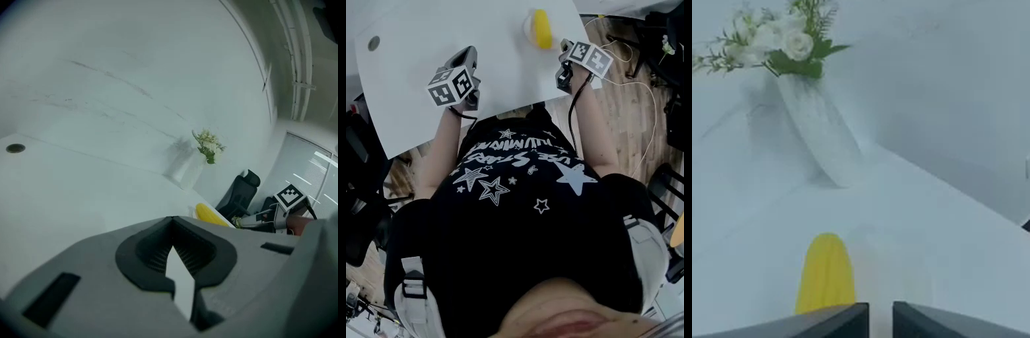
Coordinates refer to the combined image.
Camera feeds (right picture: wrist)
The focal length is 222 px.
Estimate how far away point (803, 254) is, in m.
0.308
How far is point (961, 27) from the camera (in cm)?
48.2
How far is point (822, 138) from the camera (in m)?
0.348
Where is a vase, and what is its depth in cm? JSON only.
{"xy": [819, 138], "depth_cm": 34.9}
